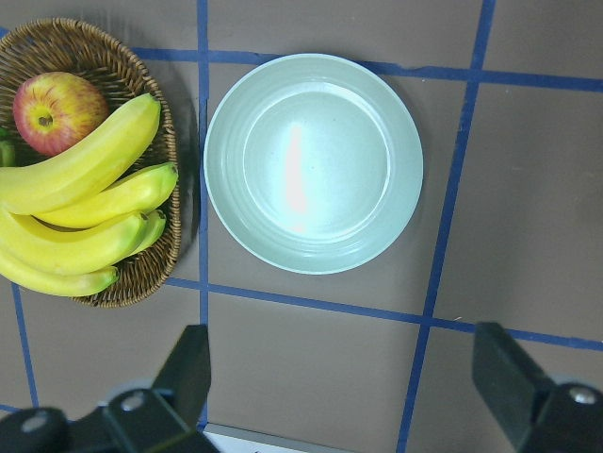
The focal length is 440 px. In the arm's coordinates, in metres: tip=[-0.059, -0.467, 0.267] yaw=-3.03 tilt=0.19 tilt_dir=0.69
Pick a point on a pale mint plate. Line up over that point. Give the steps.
Pale mint plate: pixel (313, 158)
Spot straight below the gripper: (371, 181)
Error right in the image ≈ -0.054 m
Error up in the image ≈ 0.021 m
Image right, in the arm's axes = (cos(yaw), sin(yaw)) = (cos(-3.03), sin(-3.03)) = (-0.994, -0.111)
Image up, in the arm's axes = (-sin(yaw), cos(yaw)) = (0.111, -0.994)
Move = error right × image right + error up × image up = -0.054 × (-0.994, -0.111) + 0.021 × (0.111, -0.994) = (0.056, -0.015) m
Target = tip + move = (-0.059, -0.467) + (0.056, -0.015) = (-0.003, -0.482) m
Length of the move = √(0.056² + (-0.015)²) = 0.058 m
Lined up before the move (within 0.02 m)? 0.058 ≥ 0.02, so no
